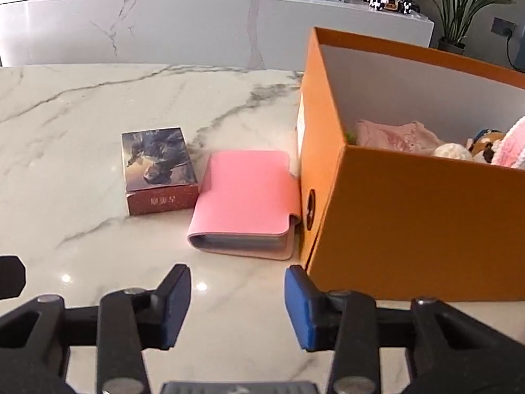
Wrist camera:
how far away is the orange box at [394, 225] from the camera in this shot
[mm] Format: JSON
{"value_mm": 210}

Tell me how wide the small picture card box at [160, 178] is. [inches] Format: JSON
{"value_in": 2.2}

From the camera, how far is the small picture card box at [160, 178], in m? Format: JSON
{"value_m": 0.303}

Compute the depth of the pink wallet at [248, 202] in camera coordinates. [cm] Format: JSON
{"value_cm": 29.2}

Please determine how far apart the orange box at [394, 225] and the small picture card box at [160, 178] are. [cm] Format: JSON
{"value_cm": 17.7}

